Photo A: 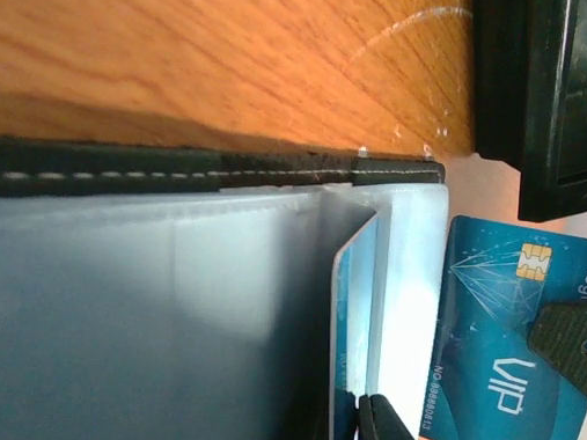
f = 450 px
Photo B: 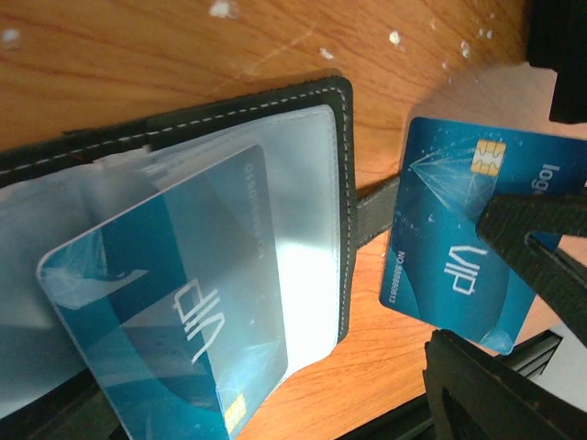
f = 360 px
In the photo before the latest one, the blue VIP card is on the right.
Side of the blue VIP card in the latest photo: left.
